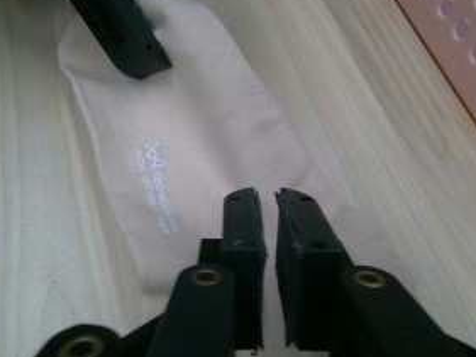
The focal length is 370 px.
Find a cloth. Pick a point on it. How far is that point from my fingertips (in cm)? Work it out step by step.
Where the fingertips would meet: at (259, 212), depth ≈ 11.2 cm
Cloth: at (193, 141), depth ≈ 14.2 cm
Ahead = object depth − fingertip depth = 14.2 − 11.2 = 3.0 cm
Right of the fingertips ≈ -2.3 cm
Down from the fingertips ≈ -2.6 cm
Distance = √(ahead² + right² + down²) = √(3.0² + (-2.3)² + (-2.6)²) = 4.6 cm
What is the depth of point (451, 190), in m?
0.16
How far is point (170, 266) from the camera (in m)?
0.11
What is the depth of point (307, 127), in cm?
16.5
